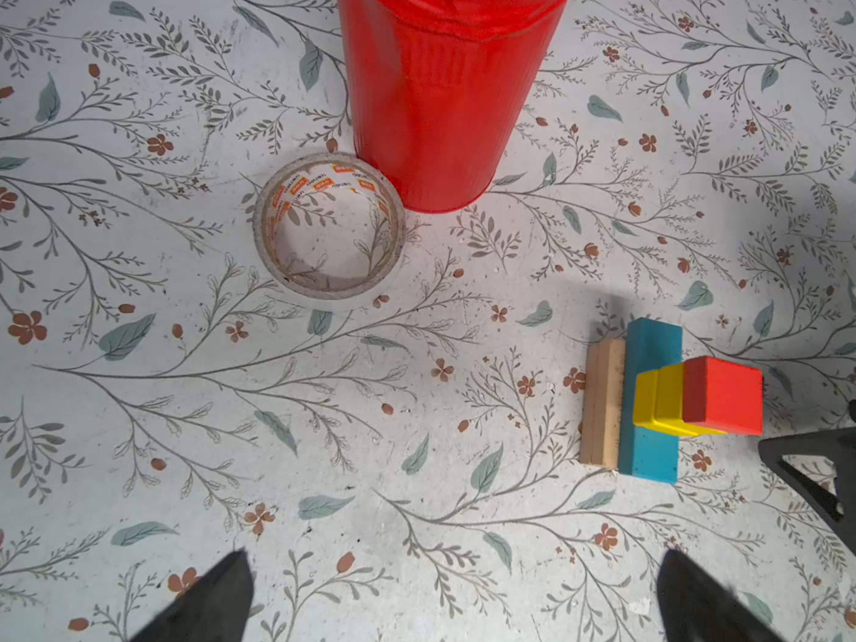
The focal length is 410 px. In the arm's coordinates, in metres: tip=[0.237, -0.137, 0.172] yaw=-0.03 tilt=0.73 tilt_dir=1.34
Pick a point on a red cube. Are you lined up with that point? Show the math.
Red cube: pixel (723, 384)
Spot straight below the gripper: (400, 501)
Offset right in the image ≈ 0.142 m
Offset up in the image ≈ 0.054 m
Image right, in the arm's axes = (cos(yaw), sin(yaw)) = (cos(-0.03), sin(-0.03)) = (1.000, -0.030)
Image up, in the arm's axes = (-sin(yaw), cos(yaw)) = (0.030, 1.000)
Move = offset right × image right + offset up × image up = 0.142 × (1.000, -0.030) + 0.054 × (0.030, 1.000) = (0.144, 0.050) m
Target = tip + move = (0.237, -0.137) + (0.144, 0.050) = (0.381, -0.087) m
Length of the move = √(0.144² + 0.050²) = 0.152 m
Lined up (within 0.02 m)? 0.152 ≥ 0.02, so no
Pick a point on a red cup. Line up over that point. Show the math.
Red cup: pixel (447, 40)
Spot straight below the gripper: (400, 501)
Offset right in the image ≈ 0.005 m
Offset up in the image ≈ 0.176 m
Image right, in the arm's axes = (cos(yaw), sin(yaw)) = (cos(-0.03), sin(-0.03)) = (1.000, -0.030)
Image up, in the arm's axes = (-sin(yaw), cos(yaw)) = (0.030, 1.000)
Move = offset right × image right + offset up × image up = 0.005 × (1.000, -0.030) + 0.176 × (0.030, 1.000) = (0.010, 0.176) m
Target = tip + move = (0.237, -0.137) + (0.010, 0.176) = (0.247, 0.039) m
Length of the move = √(0.010² + 0.176²) = 0.176 m
Already lined up (within 0.02 m)? 0.176 ≥ 0.02, so no
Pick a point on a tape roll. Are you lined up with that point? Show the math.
Tape roll: pixel (329, 227)
Spot straight below the gripper: (400, 501)
Offset right in the image ≈ -0.053 m
Offset up in the image ≈ 0.163 m
Image right, in the arm's axes = (cos(yaw), sin(yaw)) = (cos(-0.03), sin(-0.03)) = (1.000, -0.030)
Image up, in the arm's axes = (-sin(yaw), cos(yaw)) = (0.030, 1.000)
Move = offset right × image right + offset up × image up = -0.053 × (1.000, -0.030) + 0.163 × (0.030, 1.000) = (-0.048, 0.165) m
Target = tip + move = (0.237, -0.137) + (-0.048, 0.165) = (0.189, 0.028) m
Length of the move = √((-0.048)² + 0.165²) = 0.172 m
Lined up (within 0.02 m)? 0.172 ≥ 0.02, so no
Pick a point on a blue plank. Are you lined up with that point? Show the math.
Blue plank: pixel (650, 451)
Spot straight below the gripper: (400, 501)
Offset right in the image ≈ 0.139 m
Offset up in the image ≈ 0.026 m
Image right, in the arm's axes = (cos(yaw), sin(yaw)) = (cos(-0.03), sin(-0.03)) = (1.000, -0.030)
Image up, in the arm's axes = (-sin(yaw), cos(yaw)) = (0.030, 1.000)
Move = offset right × image right + offset up × image up = 0.139 × (1.000, -0.030) + 0.026 × (0.030, 1.000) = (0.140, 0.022) m
Target = tip + move = (0.237, -0.137) + (0.140, 0.022) = (0.377, -0.115) m
Length of the move = √(0.140² + 0.022²) = 0.142 m
Lined up (within 0.02 m)? 0.142 ≥ 0.02, so no
